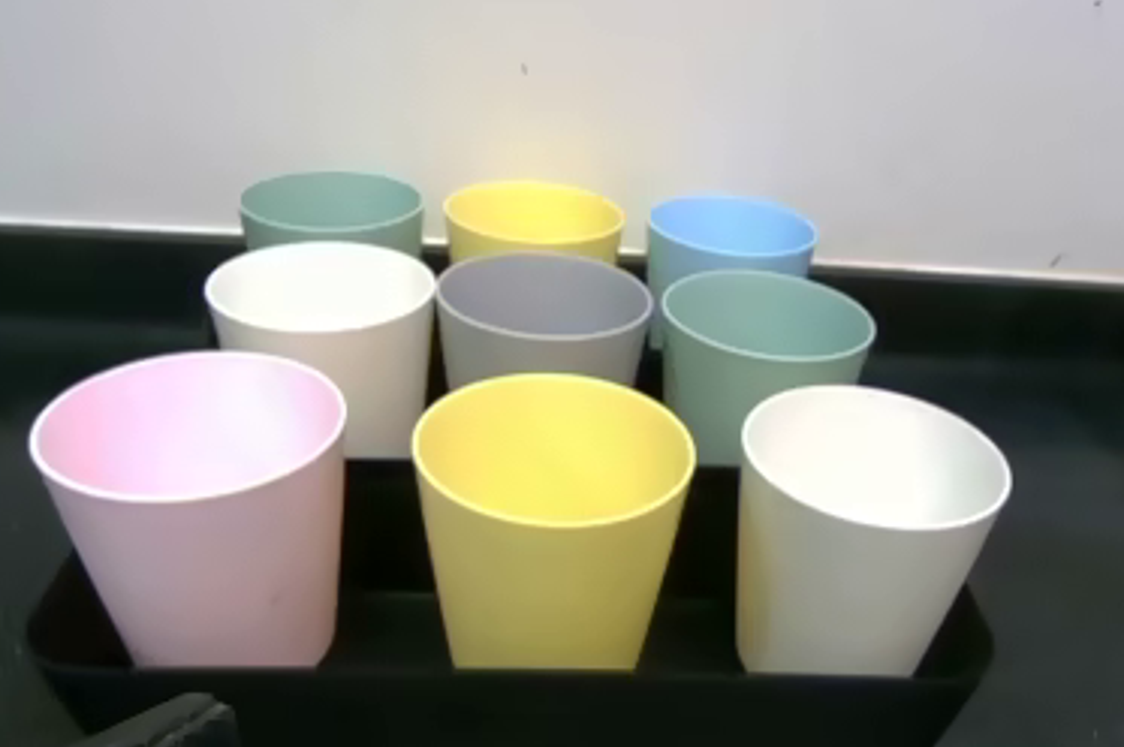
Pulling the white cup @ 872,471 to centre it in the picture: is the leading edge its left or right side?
left

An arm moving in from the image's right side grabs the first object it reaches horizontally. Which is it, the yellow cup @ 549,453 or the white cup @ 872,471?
the white cup

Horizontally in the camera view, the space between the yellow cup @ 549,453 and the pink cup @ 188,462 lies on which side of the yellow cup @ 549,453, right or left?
left

